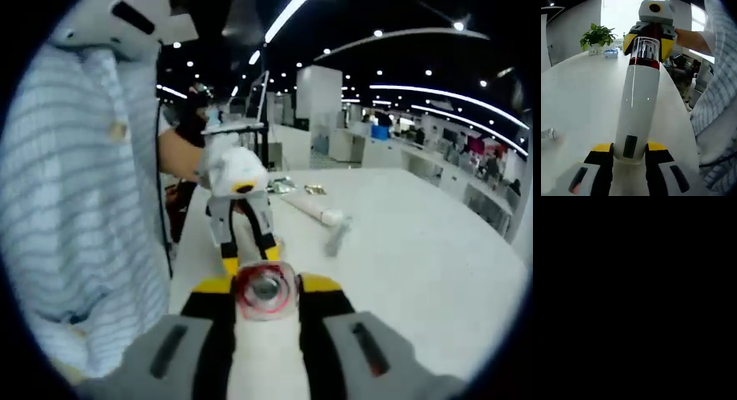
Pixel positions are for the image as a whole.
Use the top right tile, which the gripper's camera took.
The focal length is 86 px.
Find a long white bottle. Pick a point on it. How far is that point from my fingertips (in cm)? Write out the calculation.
Where the fingertips would meet: pixel (625, 135), depth: about 12.4 cm
Long white bottle: pixel (637, 102), depth: about 8.4 cm
Forward = object depth - fingertip depth = 8.4 - 12.4 = -4.0 cm
Right of the fingertips: about 1.3 cm
Down from the fingertips: about -5.1 cm
Distance = sqrt(forward^2 + right^2 + down^2) = sqrt((-4.0)^2 + 1.3^2 + (-5.1)^2) = 6.6 cm
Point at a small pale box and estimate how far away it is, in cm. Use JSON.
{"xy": [611, 52], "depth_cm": 53.7}
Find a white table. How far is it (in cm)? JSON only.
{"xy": [574, 94], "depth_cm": 23.2}
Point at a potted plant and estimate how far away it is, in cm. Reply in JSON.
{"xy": [597, 37], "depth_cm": 64.1}
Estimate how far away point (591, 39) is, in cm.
64.6
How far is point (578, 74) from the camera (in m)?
0.349
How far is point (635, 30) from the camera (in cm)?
11.7
